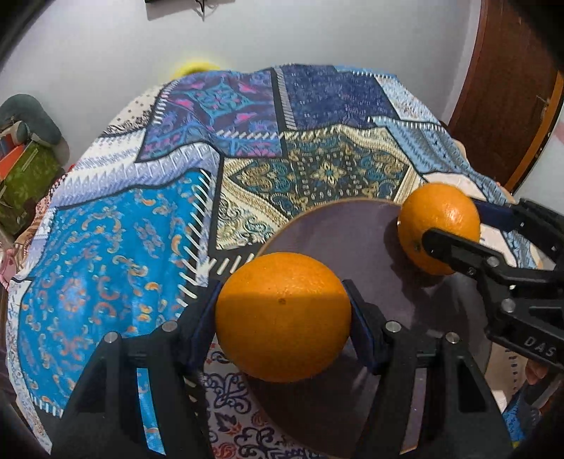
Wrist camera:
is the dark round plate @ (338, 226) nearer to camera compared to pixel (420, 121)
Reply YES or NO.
YES.
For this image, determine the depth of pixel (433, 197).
0.114 meters.
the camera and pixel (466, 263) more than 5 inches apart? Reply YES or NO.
NO.
